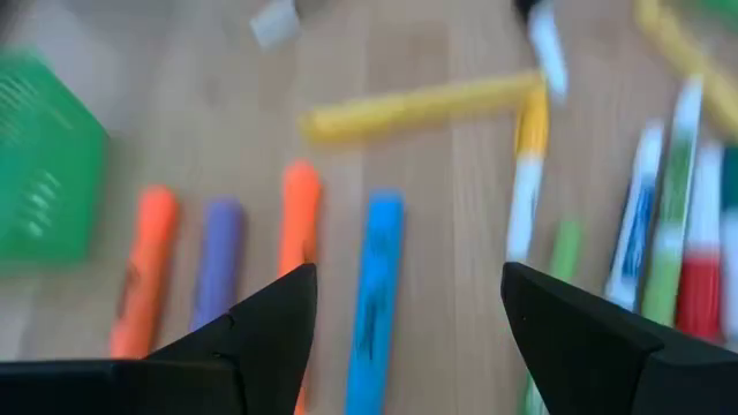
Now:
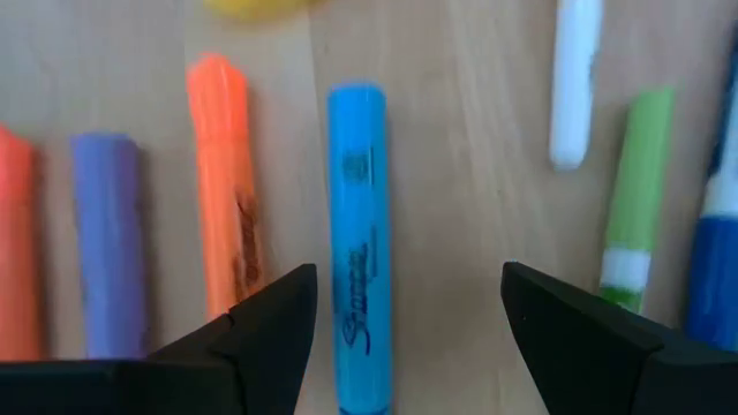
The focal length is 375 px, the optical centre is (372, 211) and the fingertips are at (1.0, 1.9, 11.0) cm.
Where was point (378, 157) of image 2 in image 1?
[395, 241]
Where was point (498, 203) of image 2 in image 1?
[470, 283]
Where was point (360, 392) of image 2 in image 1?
[362, 398]
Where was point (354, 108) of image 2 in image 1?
[384, 207]
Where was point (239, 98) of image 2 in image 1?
[313, 191]
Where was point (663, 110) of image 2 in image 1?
[575, 230]
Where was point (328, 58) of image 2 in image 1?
[371, 175]
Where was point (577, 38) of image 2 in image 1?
[527, 182]
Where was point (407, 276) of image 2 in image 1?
[405, 324]
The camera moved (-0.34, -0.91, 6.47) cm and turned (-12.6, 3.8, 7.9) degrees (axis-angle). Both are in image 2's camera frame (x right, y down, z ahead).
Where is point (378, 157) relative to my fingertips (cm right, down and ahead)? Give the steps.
In image 1: (395, 241)
Lens distortion: small
Corrected for the turn = (395, 241) rotated by (12.6, -3.8, -7.9) degrees = (368, 157)
Disparity in x = 368 − 378 = -10 px
Pixels from centre = 368 − 372 = -4 px
Depth = (focal length × move right − pixels from centre × move ahead) / disparity = (375 × (-0.34) − (-4) × 6.47) / (-10) = (-127.5 − (-25.88)) / (-10) = -101.62 / (-10) = 10.2 cm
Right of the camera = (x − centre x) × depth / focal length = (378 − 372) × 10.2 / 375 = 0.2 cm
Down from the camera = (y − centre y) × depth / focal length = (157 − 211) × 10.2 / 375 = -1.5 cm
From the fingertips = (right, down, depth) − fingertips = (0.2, -1.5, 10.2) − (1.0, 1.9, 11.0) = (-0.8, -3.4, -0.8) cm
If I closed now, would that point be between the fingertips? no
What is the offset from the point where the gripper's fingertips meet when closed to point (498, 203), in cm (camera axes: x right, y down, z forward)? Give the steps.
In image 1: (470, 283)
Lens distortion: small
Corrected for the turn = (470, 283) rotated by (12.6, -3.8, -7.9) degrees = (446, 187)
Disparity in x = 446 − 498 = -52 px
Pixels from centre = 446 − 372 = 74 px
Depth = (focal length × move right − pixels from centre × move ahead) / disparity = (375 × (-0.34) − 74 × 6.47) / (-52) = (-127.5 − 478.78) / (-52) = -606.28 / (-52) = 11.7 cm
Right of the camera = (x − centre x) × depth / focal length = (498 − 372) × 11.7 / 375 = 3.9 cm
Down from the camera = (y − centre y) × depth / focal length = (203 − 211) × 11.7 / 375 = -0.2 cm
From the fingertips = (right, down, depth) − fingertips = (3.9, -0.2, 11.7) − (1.0, 1.9, 11.0) = (2.9, -2.1, 0.7) cm
If I closed now, would that point be between the fingertips? maybe
